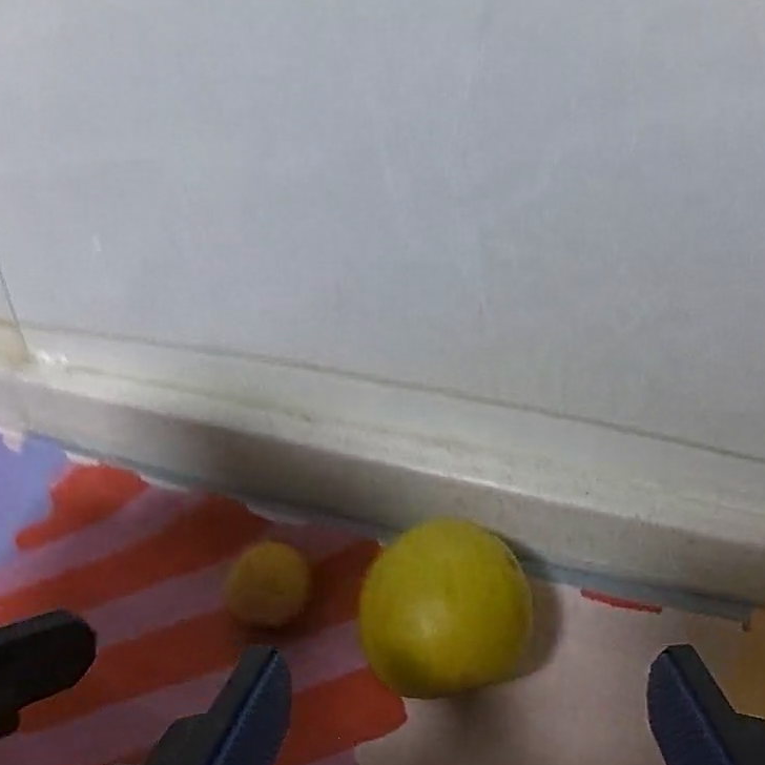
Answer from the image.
Prompt: To drag a cursor across this photo from the small yellow-green fruit @ (270, 582) to the large yellow fruit @ (446, 597), which way would you move the mouse, left or right?
(1) left
(2) right
Response: (2) right

Prompt: If the small yellow-green fruit @ (270, 582) slid steadily leftward across the picture while the large yellow fruit @ (446, 597) stayed put, would their side-to-side gap shrink at first?
(1) no
(2) yes
Response: (1) no

